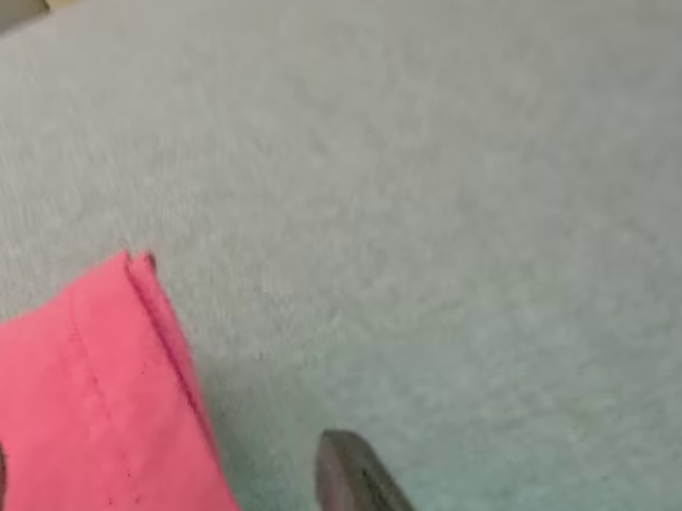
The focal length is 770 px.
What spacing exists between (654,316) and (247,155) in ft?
0.346

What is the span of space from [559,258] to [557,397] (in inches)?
1.38

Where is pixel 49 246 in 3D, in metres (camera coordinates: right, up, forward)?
(-0.077, 0.004, 0.200)

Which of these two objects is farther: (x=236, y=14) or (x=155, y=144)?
(x=236, y=14)

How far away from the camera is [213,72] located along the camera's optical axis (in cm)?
25.2

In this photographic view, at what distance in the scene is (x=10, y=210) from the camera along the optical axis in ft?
0.704

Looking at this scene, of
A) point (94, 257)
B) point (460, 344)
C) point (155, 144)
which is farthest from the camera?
point (155, 144)

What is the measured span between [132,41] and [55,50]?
0.112 feet

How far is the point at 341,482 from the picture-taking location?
98mm

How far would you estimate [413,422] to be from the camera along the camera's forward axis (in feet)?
0.497

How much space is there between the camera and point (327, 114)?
22.4 cm

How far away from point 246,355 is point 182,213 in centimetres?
5.3

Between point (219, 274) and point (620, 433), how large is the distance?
0.089 metres

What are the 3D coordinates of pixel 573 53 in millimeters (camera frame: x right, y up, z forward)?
(57, 50, 228)

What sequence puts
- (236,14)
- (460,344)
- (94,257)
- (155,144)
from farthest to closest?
(236,14)
(155,144)
(94,257)
(460,344)

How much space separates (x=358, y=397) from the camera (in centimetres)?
15.6

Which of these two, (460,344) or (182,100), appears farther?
(182,100)

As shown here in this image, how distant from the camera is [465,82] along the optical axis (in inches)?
8.88

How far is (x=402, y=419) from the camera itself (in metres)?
0.152

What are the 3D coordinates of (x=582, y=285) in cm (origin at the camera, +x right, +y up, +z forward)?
(4.7, -0.7, 17.1)

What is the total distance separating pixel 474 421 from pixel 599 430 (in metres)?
0.021

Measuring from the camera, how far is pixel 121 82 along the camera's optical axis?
0.850 feet
